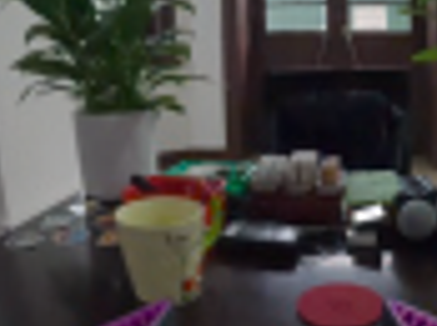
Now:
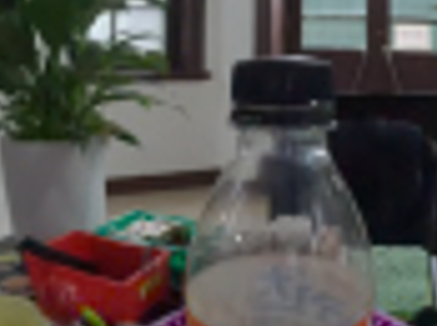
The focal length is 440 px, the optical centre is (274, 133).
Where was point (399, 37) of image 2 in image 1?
[357, 18]
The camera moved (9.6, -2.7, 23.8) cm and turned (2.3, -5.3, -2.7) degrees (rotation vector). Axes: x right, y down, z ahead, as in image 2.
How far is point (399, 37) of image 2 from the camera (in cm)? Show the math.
In image 1: (357, 18)
Lens distortion: too large to triangulate
Depth ≈ 346.8 cm
